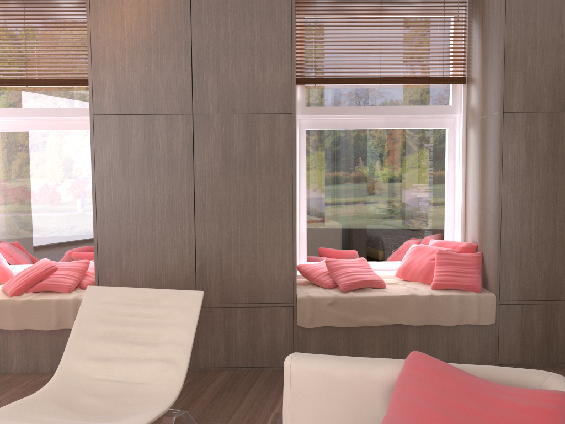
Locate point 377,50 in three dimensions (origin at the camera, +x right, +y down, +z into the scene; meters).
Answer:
(0.77, -1.31, 3.98)

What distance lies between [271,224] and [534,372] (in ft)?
6.99

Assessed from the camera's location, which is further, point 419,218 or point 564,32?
point 419,218

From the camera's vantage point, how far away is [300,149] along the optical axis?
407 centimetres

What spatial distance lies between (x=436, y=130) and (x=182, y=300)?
261cm

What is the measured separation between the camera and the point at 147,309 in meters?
2.62

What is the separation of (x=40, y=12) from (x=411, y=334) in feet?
12.5

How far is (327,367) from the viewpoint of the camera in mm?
1592

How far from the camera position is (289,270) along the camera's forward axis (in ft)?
11.2

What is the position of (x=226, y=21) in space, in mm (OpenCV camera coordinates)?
(-379, -1285, 3309)

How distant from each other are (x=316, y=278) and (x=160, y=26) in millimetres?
2109

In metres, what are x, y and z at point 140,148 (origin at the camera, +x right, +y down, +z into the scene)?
(-0.97, -0.43, 3.36)

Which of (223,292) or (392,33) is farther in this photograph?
(392,33)

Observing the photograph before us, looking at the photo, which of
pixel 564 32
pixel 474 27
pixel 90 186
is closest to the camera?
pixel 564 32

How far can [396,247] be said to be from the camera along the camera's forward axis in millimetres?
4148

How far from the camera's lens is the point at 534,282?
11.3 feet

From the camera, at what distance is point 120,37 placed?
331 cm

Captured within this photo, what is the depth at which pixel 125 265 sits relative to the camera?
341 centimetres

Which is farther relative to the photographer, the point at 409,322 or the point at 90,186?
the point at 90,186

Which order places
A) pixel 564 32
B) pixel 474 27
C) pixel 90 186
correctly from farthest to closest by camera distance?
pixel 90 186 > pixel 474 27 > pixel 564 32

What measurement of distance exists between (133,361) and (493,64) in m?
3.04

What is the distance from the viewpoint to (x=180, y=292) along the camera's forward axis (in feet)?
8.58

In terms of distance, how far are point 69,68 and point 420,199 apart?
308 cm
